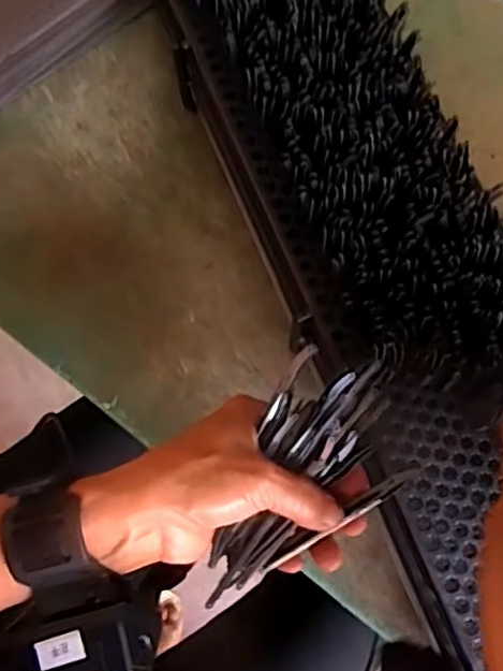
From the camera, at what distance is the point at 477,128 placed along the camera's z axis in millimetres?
524

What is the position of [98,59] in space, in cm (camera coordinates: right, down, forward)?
(-11.6, -21.6, 53.5)

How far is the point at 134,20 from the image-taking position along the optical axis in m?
0.547

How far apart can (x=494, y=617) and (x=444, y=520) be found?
10.5 cm

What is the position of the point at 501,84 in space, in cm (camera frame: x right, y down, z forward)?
(21.7, -21.6, 54.8)

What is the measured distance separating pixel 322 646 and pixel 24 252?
353 millimetres

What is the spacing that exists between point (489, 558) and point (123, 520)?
159mm

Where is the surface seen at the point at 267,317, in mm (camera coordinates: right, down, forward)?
(15, -13, 479)

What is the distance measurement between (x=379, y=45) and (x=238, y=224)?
161mm

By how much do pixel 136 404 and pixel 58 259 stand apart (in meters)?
0.119

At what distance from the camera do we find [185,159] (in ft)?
1.664

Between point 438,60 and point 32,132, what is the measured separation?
12.75 inches

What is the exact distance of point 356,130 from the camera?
393 millimetres

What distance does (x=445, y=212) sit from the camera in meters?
0.377

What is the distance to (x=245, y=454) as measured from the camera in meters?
0.316

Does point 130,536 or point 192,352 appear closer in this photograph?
point 130,536

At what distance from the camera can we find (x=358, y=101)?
1.313 feet

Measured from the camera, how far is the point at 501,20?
0.566 metres

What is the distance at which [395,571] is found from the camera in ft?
1.391
